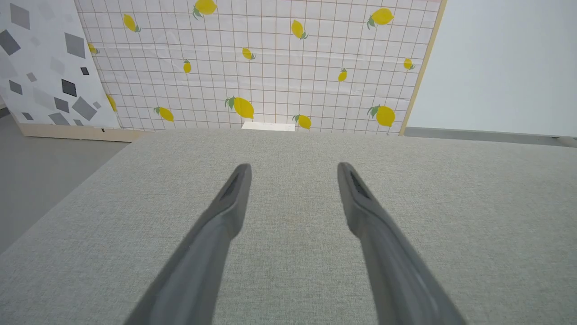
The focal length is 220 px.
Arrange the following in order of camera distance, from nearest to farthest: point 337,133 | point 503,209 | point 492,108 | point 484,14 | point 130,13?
1. point 503,209
2. point 337,133
3. point 130,13
4. point 484,14
5. point 492,108

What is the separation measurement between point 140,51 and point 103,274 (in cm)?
83.0

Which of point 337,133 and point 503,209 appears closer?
point 503,209

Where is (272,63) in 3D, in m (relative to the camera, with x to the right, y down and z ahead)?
(-0.050, -0.318, 0.781)

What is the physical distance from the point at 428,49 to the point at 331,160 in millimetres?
671

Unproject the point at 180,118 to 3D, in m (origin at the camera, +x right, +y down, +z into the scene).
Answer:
(-0.435, -0.149, 0.911)

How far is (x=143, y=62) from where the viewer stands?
794 millimetres

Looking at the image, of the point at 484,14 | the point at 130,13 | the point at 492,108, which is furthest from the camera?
the point at 492,108

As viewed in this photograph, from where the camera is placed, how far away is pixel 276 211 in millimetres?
244

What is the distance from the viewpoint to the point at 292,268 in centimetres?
19.2

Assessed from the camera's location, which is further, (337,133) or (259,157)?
(337,133)

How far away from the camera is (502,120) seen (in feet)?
3.34

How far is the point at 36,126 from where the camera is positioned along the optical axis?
0.95 m

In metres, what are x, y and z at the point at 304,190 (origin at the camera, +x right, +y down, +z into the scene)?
(0.022, 0.044, 0.274)

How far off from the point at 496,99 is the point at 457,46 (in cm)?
34.1

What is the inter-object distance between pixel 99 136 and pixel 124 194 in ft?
3.14

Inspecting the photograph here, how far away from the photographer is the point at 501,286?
0.584ft

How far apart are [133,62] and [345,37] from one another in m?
0.75

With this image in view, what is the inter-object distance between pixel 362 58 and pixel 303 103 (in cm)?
25.6

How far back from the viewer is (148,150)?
356mm

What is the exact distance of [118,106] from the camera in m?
0.89

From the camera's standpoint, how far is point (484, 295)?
0.17 meters

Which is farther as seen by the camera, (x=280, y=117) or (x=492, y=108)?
(x=492, y=108)
